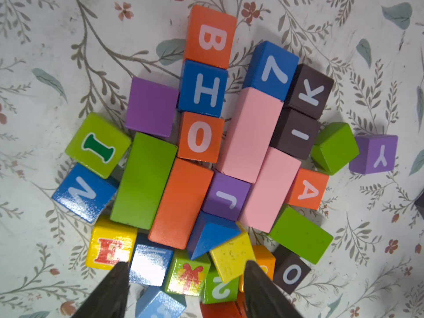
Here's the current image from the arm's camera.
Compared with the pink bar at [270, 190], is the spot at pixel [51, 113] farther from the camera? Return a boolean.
false
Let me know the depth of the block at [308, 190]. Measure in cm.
16.9 cm
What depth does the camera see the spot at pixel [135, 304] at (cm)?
15.9 cm
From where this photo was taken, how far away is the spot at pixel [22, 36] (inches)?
4.1 in
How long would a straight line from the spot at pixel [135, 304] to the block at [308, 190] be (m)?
0.169 m
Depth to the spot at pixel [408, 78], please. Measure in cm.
19.8 cm
